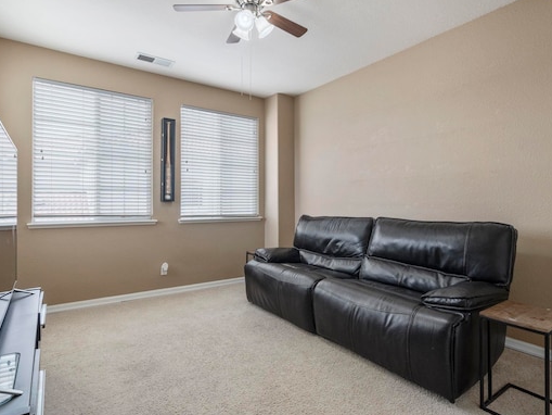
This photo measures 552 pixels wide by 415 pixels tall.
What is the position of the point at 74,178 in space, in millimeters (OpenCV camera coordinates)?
(-2164, -310, 3414)

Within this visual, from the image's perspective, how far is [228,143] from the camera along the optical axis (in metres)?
4.51

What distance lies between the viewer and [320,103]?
4357 millimetres

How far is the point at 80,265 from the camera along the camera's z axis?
11.2 ft

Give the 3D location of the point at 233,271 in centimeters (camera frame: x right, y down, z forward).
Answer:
(-60, 89, 452)

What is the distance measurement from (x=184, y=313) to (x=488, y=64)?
3.58 meters

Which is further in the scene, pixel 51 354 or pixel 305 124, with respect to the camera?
pixel 305 124

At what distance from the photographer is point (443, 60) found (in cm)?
300

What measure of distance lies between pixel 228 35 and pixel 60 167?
2207 mm

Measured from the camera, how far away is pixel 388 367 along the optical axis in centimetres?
213

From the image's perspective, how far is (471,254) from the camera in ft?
7.62

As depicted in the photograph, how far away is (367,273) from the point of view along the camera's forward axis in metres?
2.94

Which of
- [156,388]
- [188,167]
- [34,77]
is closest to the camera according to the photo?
[156,388]

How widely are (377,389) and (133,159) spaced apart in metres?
3.35

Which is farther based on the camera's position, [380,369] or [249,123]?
[249,123]

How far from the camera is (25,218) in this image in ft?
10.4

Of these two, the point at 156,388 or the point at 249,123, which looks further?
the point at 249,123

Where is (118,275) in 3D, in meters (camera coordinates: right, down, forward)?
(-1.79, 0.77, 3.64)

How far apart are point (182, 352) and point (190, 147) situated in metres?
2.57

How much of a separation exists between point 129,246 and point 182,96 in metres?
1.97

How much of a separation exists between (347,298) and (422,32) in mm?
2490

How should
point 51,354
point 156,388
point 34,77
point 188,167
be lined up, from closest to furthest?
point 156,388 → point 51,354 → point 34,77 → point 188,167

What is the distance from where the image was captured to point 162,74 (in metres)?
3.90
